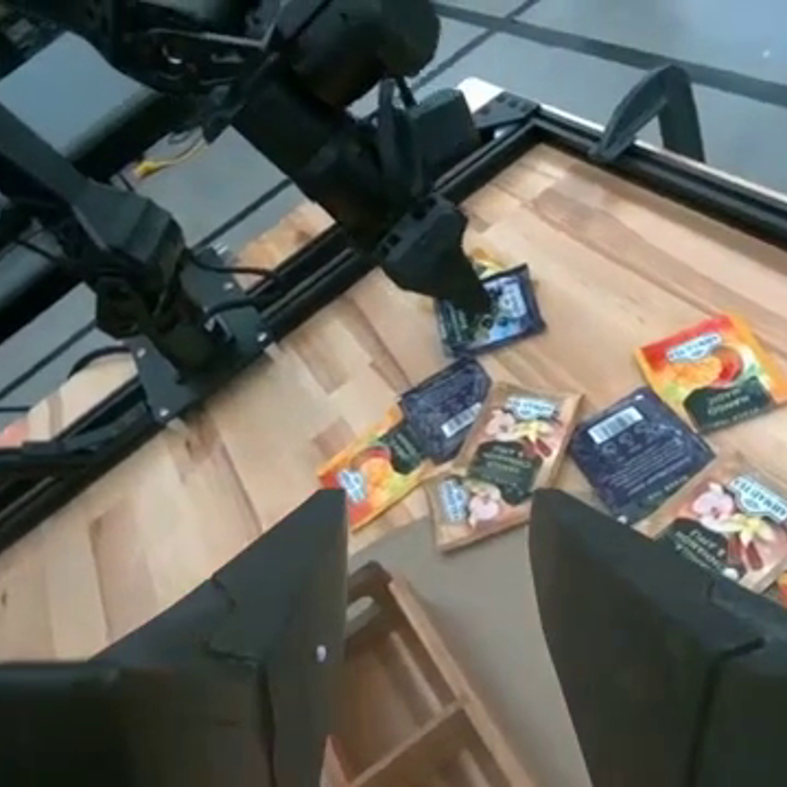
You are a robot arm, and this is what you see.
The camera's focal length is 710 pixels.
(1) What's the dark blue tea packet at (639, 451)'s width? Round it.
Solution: 6 cm
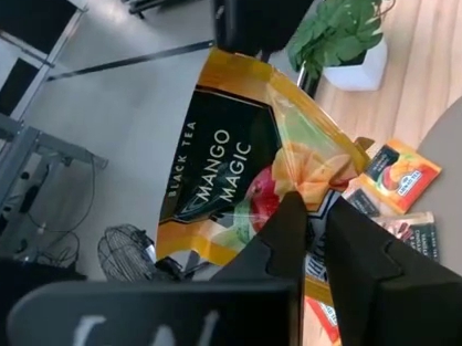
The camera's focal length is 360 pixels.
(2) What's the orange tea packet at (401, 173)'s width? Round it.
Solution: 7 cm
